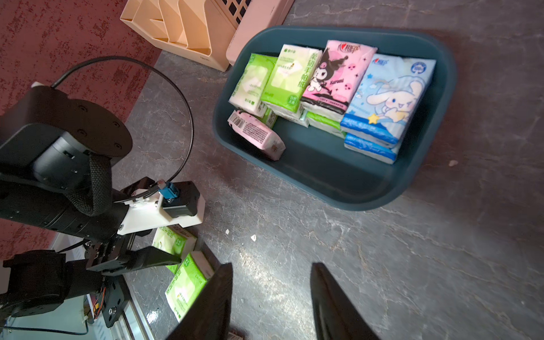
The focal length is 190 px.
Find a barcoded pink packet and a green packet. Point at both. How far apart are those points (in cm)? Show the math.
Barcoded pink packet: pixel (246, 125), depth ~ 25.0 cm
Green packet: pixel (195, 272), depth ~ 27.1 cm
Gap across the image ~ 20.5 cm
Depth gap = 27.1 - 25.0 = 2.1 cm
Distance = sqrt(gap across the image**2 + depth gap**2) = sqrt(20.5**2 + 2.1**2) = 20.6 cm
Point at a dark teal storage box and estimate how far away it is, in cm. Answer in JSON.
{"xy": [357, 183], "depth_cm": 22.1}
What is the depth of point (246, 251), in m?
0.273
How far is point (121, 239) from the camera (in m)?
0.222
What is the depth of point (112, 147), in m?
0.174
